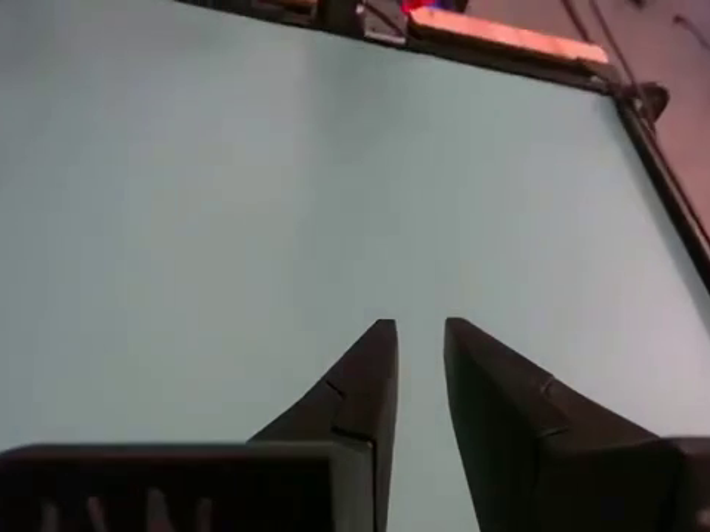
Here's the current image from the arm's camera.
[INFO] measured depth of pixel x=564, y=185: 0.456 metres.
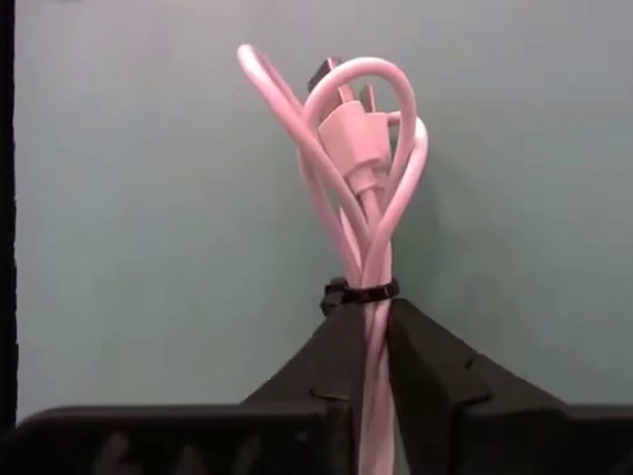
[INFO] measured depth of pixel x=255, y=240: 0.141 metres.
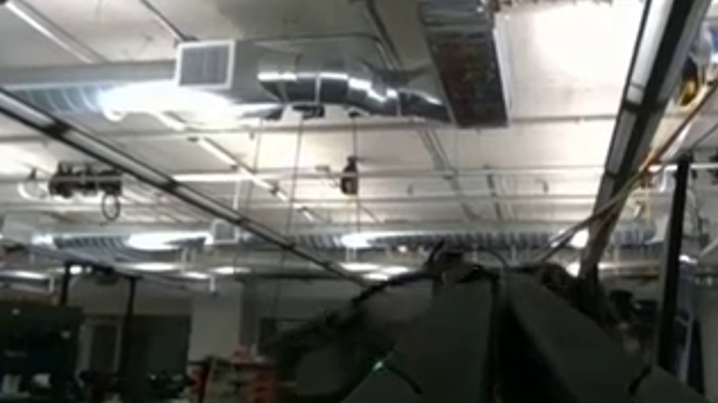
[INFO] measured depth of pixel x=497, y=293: 0.097 metres.
